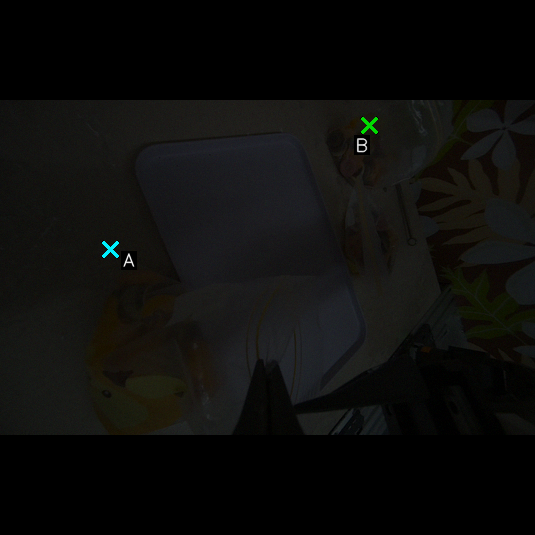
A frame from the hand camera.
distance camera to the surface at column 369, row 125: 0.341 m
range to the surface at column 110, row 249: 0.199 m
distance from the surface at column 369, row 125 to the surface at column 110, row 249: 0.442 m
